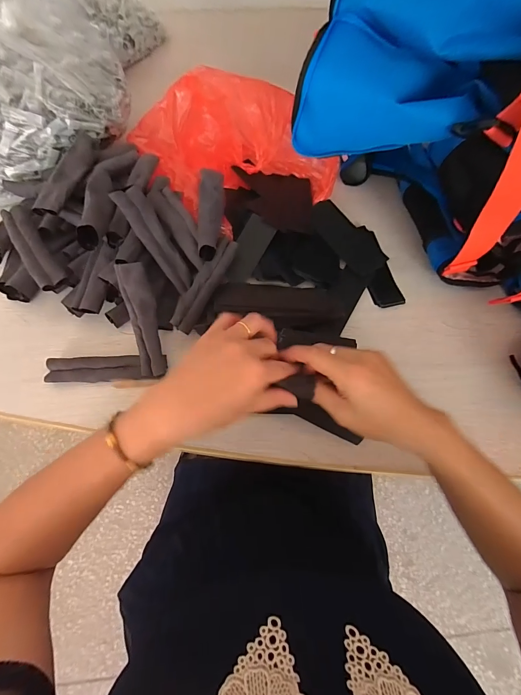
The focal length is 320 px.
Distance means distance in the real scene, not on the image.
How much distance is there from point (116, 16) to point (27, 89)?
0.367 meters

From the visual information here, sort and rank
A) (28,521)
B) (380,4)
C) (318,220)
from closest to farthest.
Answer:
(28,521), (380,4), (318,220)

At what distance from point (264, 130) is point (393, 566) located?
4.165 feet

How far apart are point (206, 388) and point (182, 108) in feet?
1.645

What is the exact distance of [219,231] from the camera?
474 mm

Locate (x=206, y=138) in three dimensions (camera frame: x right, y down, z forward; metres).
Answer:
(-0.097, -0.370, 0.583)

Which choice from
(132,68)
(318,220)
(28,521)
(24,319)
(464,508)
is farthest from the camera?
(132,68)

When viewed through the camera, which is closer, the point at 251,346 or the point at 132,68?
the point at 251,346

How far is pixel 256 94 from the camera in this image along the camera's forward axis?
50.2cm

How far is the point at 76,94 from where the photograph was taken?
46.7cm

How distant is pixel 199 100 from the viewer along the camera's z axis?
536 mm

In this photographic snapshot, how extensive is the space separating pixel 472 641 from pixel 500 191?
1247 mm

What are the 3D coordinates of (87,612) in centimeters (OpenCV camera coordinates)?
(-50.0, 76.4, 91.0)

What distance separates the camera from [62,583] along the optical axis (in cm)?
98.8

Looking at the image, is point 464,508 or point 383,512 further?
point 383,512

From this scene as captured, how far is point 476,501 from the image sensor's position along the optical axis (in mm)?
309

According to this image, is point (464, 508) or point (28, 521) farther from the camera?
point (464, 508)

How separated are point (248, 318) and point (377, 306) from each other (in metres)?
0.283

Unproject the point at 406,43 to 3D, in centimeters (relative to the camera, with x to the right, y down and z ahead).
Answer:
(17.0, -35.3, 38.7)

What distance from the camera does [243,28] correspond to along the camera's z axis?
3.383 ft

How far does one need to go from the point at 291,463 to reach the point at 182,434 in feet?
0.689

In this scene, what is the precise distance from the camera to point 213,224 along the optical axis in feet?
1.466

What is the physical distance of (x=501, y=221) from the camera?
0.395 meters
